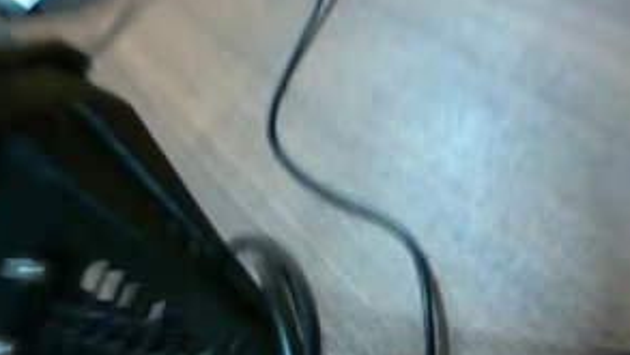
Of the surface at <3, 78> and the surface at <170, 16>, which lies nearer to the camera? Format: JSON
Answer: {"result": "surface at <3, 78>"}
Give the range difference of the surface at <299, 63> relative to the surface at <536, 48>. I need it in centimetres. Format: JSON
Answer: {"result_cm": 7.3}
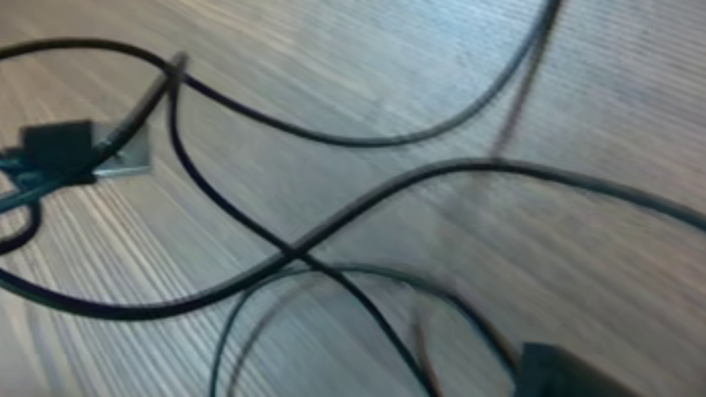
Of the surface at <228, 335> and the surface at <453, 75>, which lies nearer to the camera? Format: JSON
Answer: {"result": "surface at <453, 75>"}
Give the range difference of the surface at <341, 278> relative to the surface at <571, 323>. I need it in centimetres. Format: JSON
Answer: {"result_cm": 5.9}
